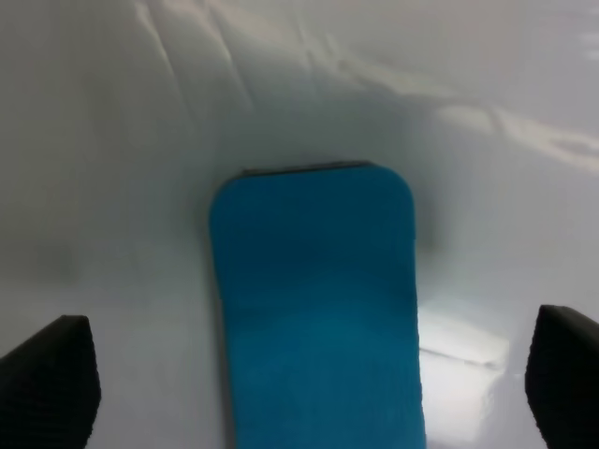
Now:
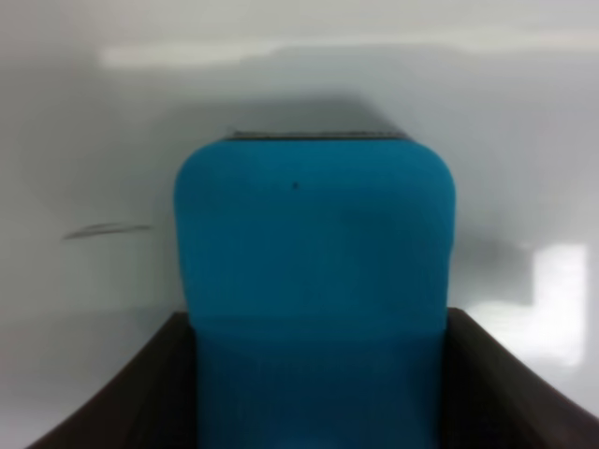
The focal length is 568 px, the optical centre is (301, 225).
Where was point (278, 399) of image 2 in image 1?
out of view
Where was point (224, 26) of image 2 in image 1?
out of view
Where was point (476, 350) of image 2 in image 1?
on the gripper
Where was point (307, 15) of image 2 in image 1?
out of view
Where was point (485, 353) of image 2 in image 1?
on the gripper
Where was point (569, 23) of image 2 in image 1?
out of view
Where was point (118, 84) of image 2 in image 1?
out of view
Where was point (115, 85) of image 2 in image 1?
out of view
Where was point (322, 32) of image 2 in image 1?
out of view
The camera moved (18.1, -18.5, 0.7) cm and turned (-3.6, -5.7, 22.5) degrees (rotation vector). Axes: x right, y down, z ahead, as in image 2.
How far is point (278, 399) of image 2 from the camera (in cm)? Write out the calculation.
In image 1: out of view, so can't triangulate
Depth ≈ 12.2 cm
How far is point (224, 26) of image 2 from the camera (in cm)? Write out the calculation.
In image 1: out of view, so can't triangulate
Depth ≈ 13.6 cm
